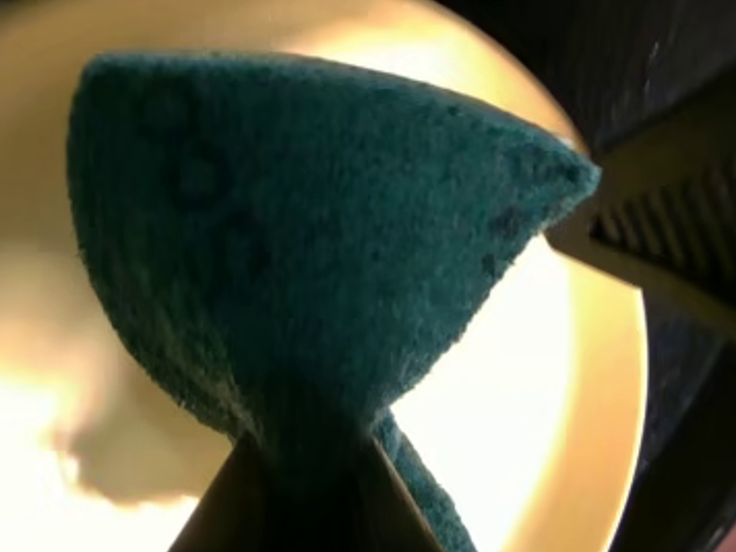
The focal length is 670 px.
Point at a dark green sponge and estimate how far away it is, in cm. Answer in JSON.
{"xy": [302, 249], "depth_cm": 7.8}
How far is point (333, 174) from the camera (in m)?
0.078
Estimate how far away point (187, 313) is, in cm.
8.4
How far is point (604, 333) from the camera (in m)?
0.178
